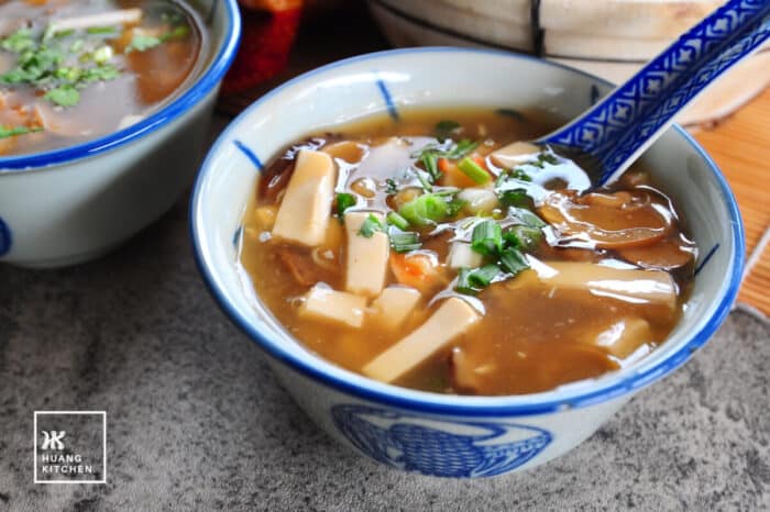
**Question:** what length is the brown mushroom slice @ [607, 218]
A rough figure will do.
**Answer:** About 3cm

**Question:** What's the distance between the brown mushroom slice @ [607, 218] and the beancurd cube @ [424, 341]? A rough figure will do.
**Answer:** About 6cm

